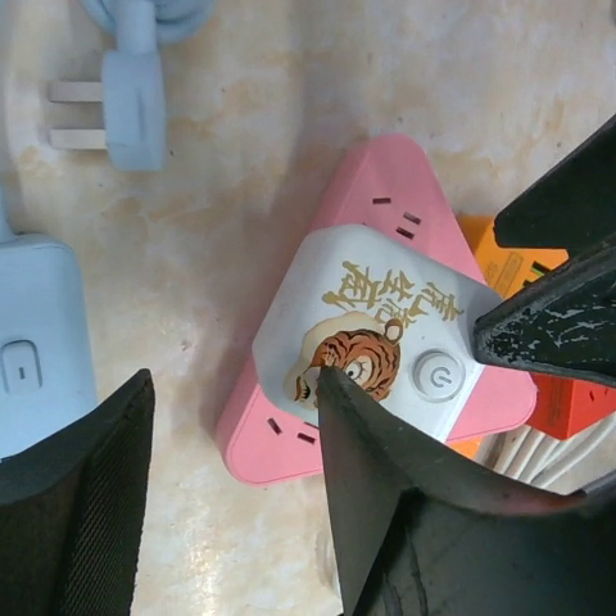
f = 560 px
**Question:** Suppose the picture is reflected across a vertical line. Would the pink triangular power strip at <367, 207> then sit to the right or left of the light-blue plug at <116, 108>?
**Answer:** left

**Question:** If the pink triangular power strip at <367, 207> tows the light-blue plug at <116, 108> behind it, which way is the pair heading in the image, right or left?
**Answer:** right

